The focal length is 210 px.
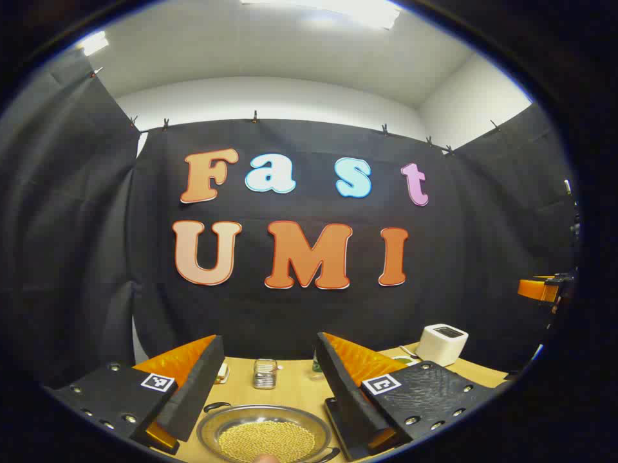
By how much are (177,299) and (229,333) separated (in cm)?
30.3

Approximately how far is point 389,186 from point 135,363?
1603mm

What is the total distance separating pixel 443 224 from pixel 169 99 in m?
2.024

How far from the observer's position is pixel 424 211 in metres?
0.907

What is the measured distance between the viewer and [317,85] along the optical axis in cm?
122.6

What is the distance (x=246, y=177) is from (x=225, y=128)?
13.48 inches

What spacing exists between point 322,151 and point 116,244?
1094 mm

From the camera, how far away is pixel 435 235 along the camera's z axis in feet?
2.934

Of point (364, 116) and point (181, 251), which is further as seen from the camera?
point (364, 116)

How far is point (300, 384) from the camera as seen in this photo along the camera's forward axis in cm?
54.1

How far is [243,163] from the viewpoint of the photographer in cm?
86.1

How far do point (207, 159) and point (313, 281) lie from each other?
80.1 cm

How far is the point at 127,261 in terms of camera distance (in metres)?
0.669

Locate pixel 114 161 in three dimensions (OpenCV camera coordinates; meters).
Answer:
(-0.894, -0.404, 0.592)

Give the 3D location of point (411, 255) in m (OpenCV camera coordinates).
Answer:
(0.481, 0.121, 0.873)

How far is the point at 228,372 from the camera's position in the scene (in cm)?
55.9

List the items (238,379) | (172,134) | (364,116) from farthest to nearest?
1. (364,116)
2. (172,134)
3. (238,379)

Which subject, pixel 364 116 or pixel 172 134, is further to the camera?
pixel 364 116

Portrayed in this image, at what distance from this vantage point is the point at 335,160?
3.082 feet

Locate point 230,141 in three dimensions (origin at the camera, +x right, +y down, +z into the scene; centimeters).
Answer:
(-36.1, -50.5, 85.7)

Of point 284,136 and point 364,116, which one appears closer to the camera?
point 284,136

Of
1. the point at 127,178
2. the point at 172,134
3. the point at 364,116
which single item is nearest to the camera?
the point at 127,178

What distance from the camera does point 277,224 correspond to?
849 millimetres
